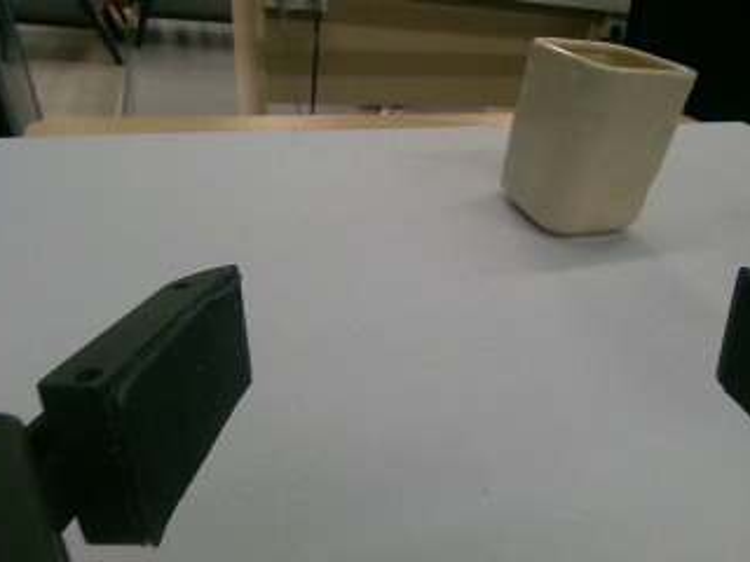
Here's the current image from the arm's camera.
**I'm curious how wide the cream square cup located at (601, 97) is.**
9.7 cm

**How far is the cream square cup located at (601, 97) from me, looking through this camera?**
28.0 cm

